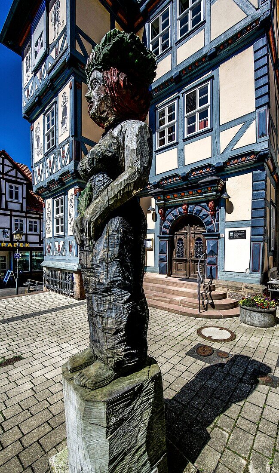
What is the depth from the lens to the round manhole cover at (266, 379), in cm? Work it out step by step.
Edges: (257, 379), (275, 379)
Physical span across the line of sight ≈ 25.4 cm
Apparent span = 275 − 257 = 18 px
Focal length ≈ 200 px
Distance = focal length × physical span / apparent span = 200 × 25.4 / 18 = 282.2 cm
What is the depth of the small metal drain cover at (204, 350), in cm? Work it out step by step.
Edges: (196, 349), (213, 352)
Physical span across the line of sight ≈ 32.3 cm
Apparent span = √((213 − 196)² + (352 − 349)²) = 17 px
Distance = focal length × physical span / apparent span = 200 × 32.3 / 17 = 380.0 cm
